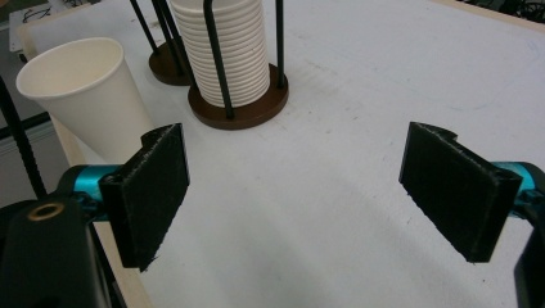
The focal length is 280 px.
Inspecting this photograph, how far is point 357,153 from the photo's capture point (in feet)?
0.79

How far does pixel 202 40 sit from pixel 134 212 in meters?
0.18

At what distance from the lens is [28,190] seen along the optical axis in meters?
1.05

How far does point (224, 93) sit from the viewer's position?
0.24 metres

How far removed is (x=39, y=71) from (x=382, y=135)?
283mm

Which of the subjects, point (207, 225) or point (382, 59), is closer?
point (207, 225)

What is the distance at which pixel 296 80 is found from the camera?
31.6 cm

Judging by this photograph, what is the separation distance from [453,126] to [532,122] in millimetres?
69

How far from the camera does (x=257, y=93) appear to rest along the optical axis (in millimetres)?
276

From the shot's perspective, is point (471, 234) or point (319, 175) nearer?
point (471, 234)

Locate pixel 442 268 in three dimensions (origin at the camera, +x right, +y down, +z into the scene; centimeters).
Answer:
(10.8, 7.3, 17.5)

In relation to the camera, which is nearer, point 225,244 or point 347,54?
point 225,244

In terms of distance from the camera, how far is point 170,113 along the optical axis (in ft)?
0.97

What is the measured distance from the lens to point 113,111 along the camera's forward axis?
208 millimetres

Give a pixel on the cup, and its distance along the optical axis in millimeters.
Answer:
(82, 96), 185 millimeters

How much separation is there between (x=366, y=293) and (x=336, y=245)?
3.4 cm

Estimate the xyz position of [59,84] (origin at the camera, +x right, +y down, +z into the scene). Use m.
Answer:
(-0.170, -0.056, 0.221)

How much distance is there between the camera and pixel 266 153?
0.817 feet
